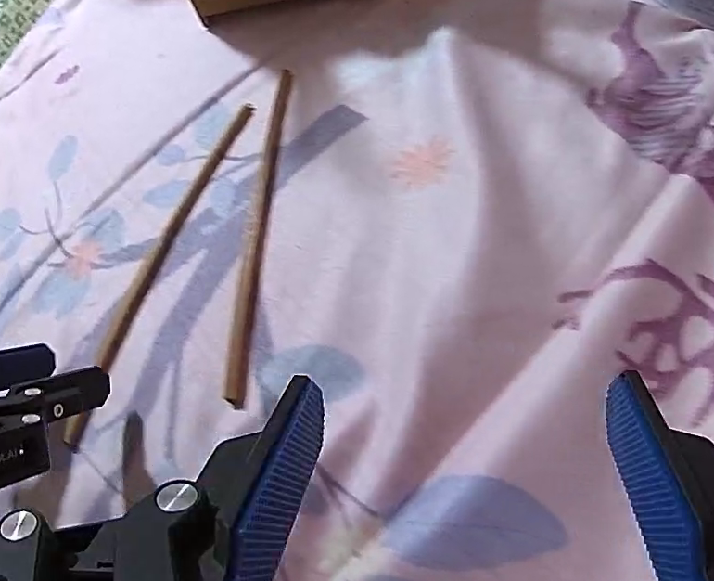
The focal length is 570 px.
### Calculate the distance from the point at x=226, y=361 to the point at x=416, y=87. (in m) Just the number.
0.174

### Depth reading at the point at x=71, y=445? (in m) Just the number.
0.252

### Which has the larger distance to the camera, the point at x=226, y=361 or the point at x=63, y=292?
point at x=63, y=292

